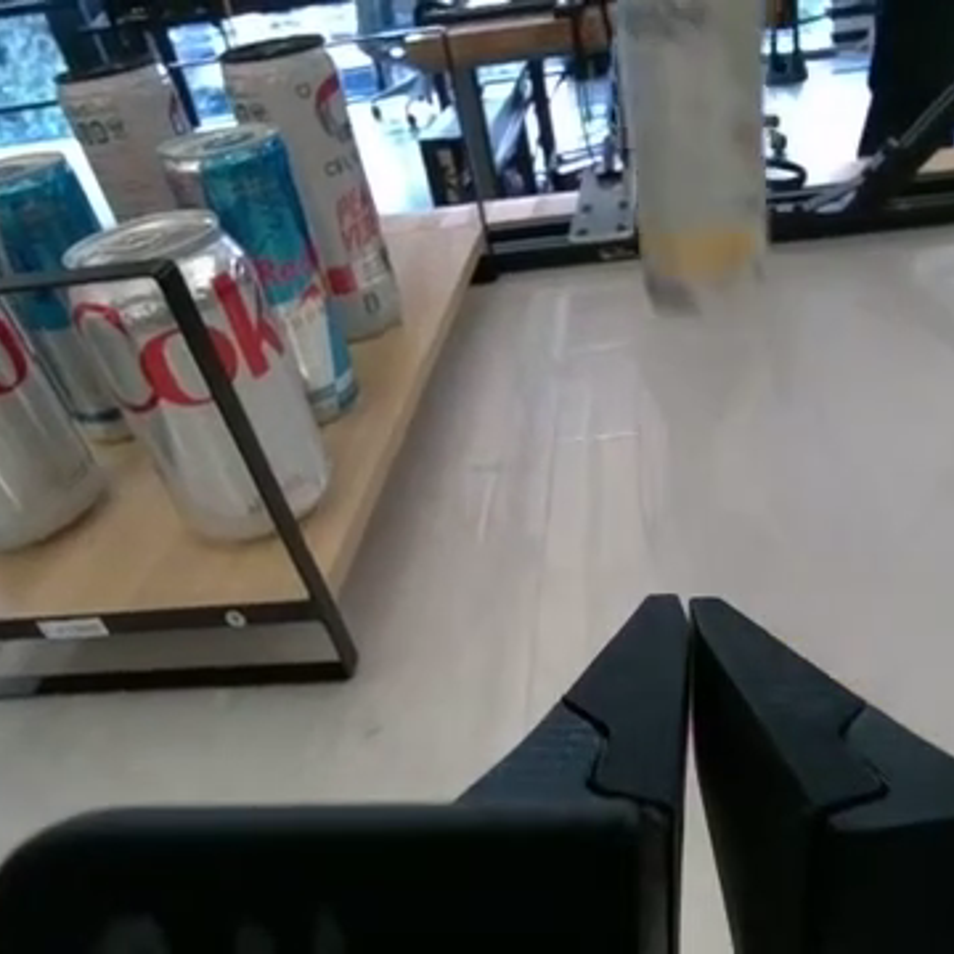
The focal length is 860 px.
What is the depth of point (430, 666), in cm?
35.7
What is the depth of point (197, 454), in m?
0.326
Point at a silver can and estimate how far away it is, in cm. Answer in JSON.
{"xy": [123, 107], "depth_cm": 43.9}
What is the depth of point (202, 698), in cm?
35.6
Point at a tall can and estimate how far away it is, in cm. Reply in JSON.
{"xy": [282, 70], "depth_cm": 41.2}
